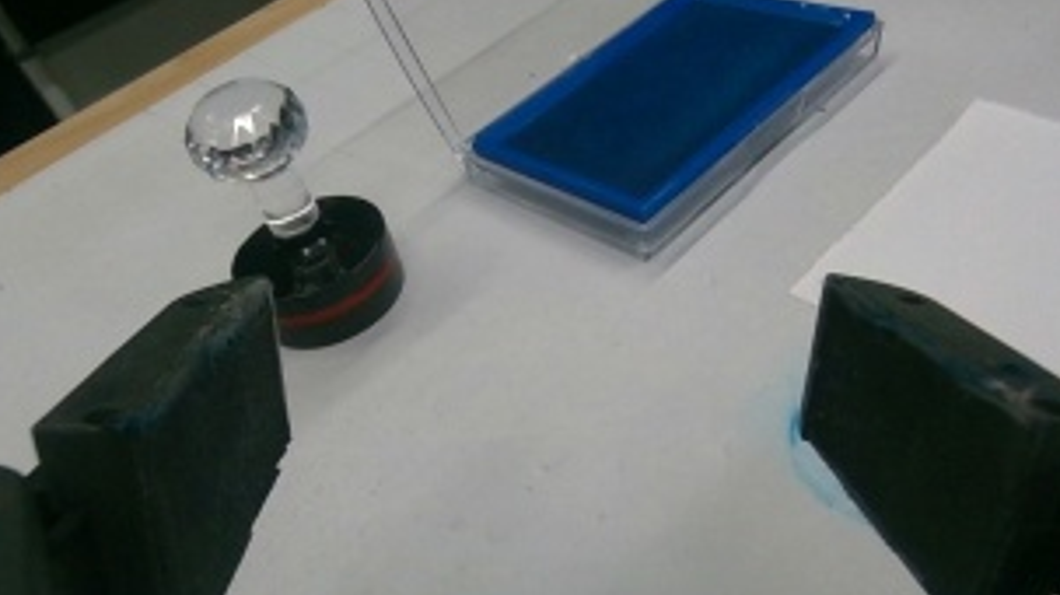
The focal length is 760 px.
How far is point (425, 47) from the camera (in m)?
0.375
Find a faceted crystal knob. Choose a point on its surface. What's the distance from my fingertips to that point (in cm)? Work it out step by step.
Where the fingertips would meet: at (541, 342), depth ≈ 10.8 cm
Faceted crystal knob: at (246, 120), depth ≈ 20.9 cm
Ahead = object depth - fingertip depth = 20.9 - 10.8 = 10.1 cm
Right of the fingertips ≈ -7.7 cm
Down from the fingertips ≈ -6.6 cm
Distance = sqrt(ahead^2 + right^2 + down^2) = sqrt(10.1^2 + (-7.7)^2 + (-6.6)^2) = 14.3 cm
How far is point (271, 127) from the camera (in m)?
0.210
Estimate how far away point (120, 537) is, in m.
0.073
